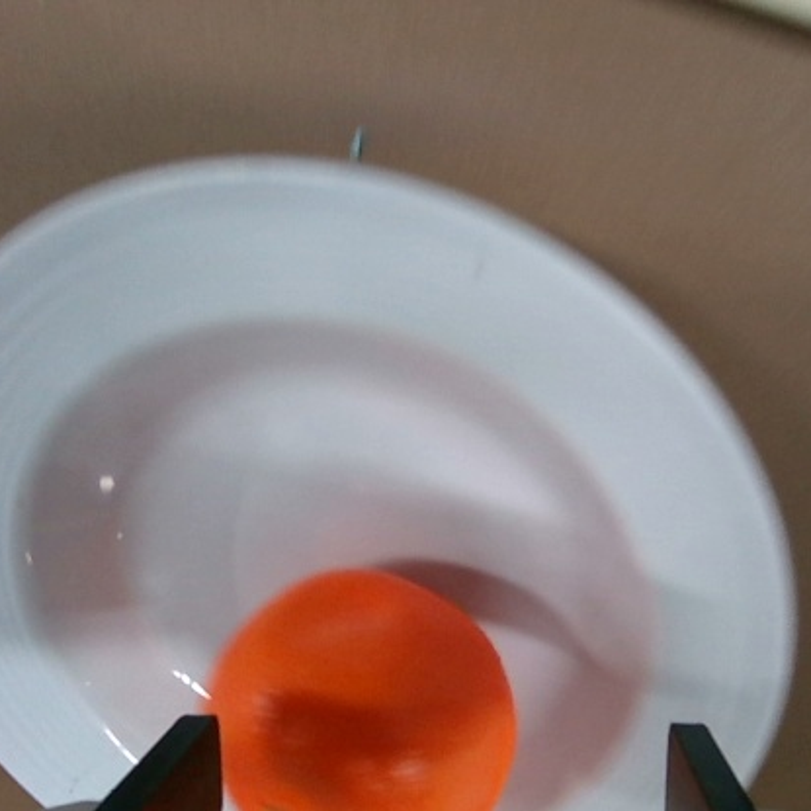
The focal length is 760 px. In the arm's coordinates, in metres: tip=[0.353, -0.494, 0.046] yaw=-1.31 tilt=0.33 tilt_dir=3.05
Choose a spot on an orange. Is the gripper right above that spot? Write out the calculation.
Orange: pixel (364, 725)
Going straight down, the gripper lands at: (445, 763)
Gap right in the picture ≈ -0.016 m
Gap up in the picture ≈ 0.015 m
Picture right, in the arm's axes = (cos(yaw), sin(yaw)) = (cos(-1.31), sin(-1.31)) = (0.258, -0.966)
Picture up, in the arm's axes = (-sin(yaw), cos(yaw)) = (0.966, 0.258)
Move = gap right × picture right + gap up × picture up = -0.016 × (0.258, -0.966) + 0.015 × (0.966, 0.258) = (0.010, 0.019) m
Goal = tip + move = (0.353, -0.494) + (0.010, 0.019) = (0.363, -0.475) m
Distance to move = √(0.010² + 0.019²) = 0.021 m
Lined up (within 0.02 m)? 0.021 ≥ 0.02, so no
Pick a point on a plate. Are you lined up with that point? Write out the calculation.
Plate: pixel (350, 331)
Going straight down, the gripper lands at: (445, 763)
Gap right in the picture ≈ -0.023 m
Gap up in the picture ≈ 0.087 m
Picture right, in the arm's axes = (cos(yaw), sin(yaw)) = (cos(-1.31), sin(-1.31)) = (0.258, -0.966)
Picture up, in the arm's axes = (-sin(yaw), cos(yaw)) = (0.966, 0.258)
Move = gap right × picture right + gap up × picture up = -0.023 × (0.258, -0.966) + 0.087 × (0.966, 0.258) = (0.078, 0.045) m
Goal = tip + move = (0.353, -0.494) + (0.078, 0.045) = (0.431, -0.449) m
Distance to move = √(0.078² + 0.045²) = 0.090 m
Lined up (within 0.02 m)? 0.090 ≥ 0.02, so no
